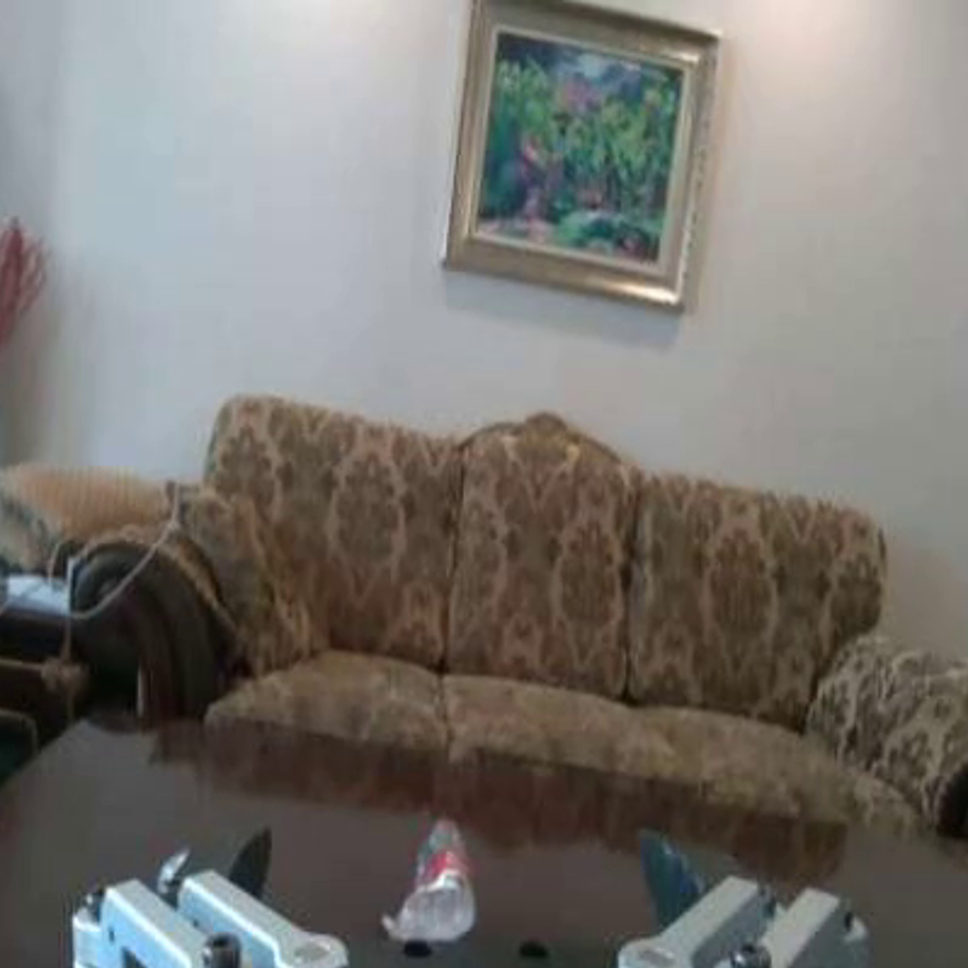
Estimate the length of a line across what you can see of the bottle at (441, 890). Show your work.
Physical span ≈ 6.7 cm
Edges: (416, 877), (474, 907)
Span in the image = √((474 - 416)² + (907 - 877)²) = 65 px
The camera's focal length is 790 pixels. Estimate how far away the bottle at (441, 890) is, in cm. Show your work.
Depth = focal length × physical span / span in the image = 790 × 6.7 / 65 = 81.4 cm
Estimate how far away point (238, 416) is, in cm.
235.0
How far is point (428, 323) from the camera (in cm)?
263.3
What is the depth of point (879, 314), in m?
2.648
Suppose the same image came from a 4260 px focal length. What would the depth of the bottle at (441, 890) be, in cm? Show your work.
Depth = focal length × physical span / span in the image = 4260 × 6.7 / 65 = 439.1 cm
